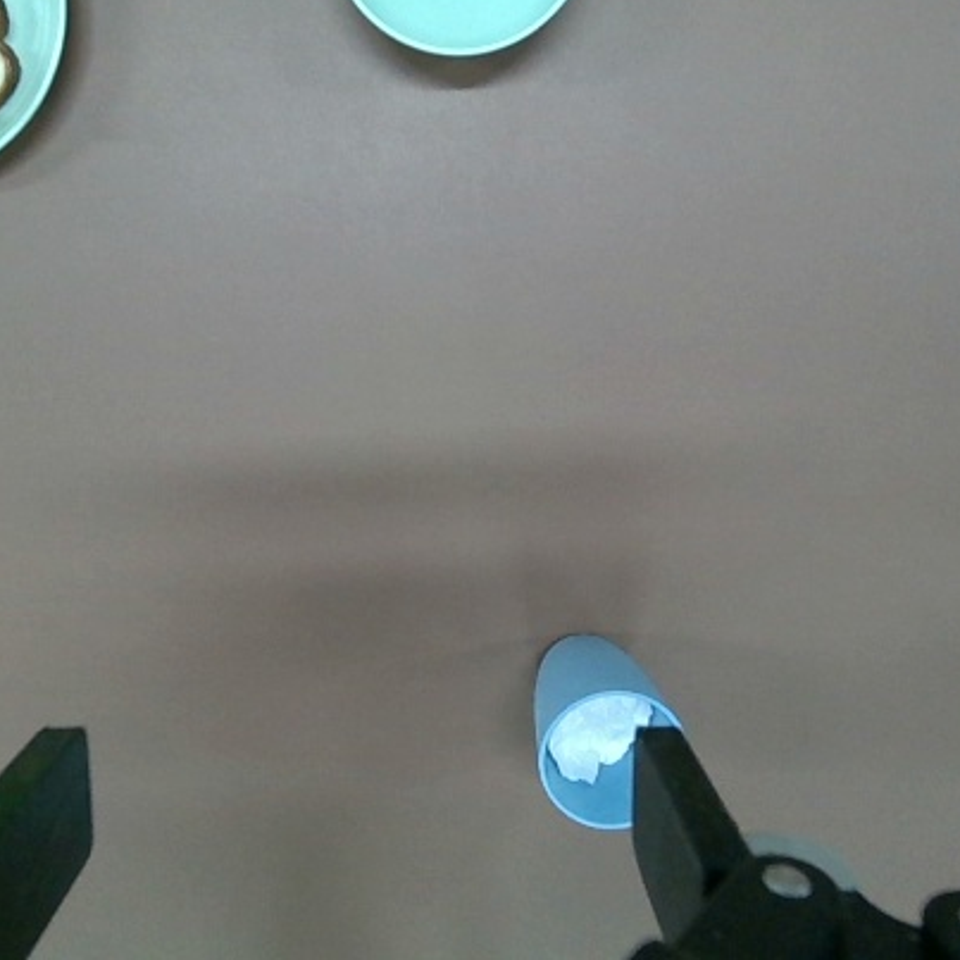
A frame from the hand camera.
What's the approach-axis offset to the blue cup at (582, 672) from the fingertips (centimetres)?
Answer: Something like 34.2 cm.
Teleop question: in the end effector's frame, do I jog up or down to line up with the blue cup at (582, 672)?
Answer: Move down.
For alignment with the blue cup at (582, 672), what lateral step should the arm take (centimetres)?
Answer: I'd say 9.9 cm right.
